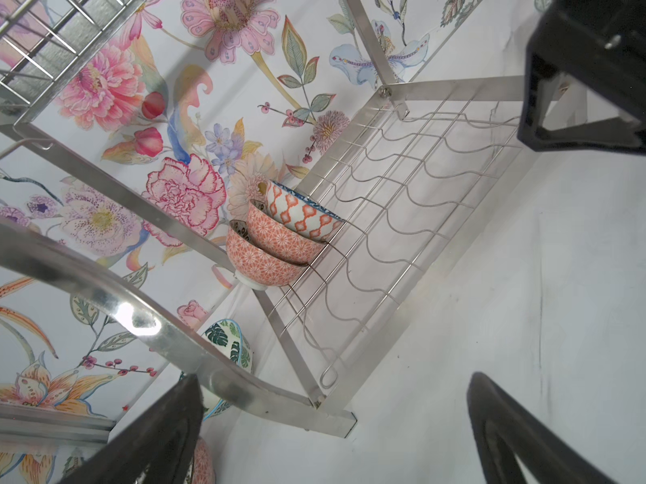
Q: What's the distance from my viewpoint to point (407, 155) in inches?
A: 16.5 inches
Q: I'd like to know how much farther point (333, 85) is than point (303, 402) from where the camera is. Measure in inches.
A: 12.3 inches
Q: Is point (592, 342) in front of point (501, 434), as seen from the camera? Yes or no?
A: No
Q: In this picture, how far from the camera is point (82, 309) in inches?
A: 19.2 inches
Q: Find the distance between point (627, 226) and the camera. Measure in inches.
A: 8.3 inches
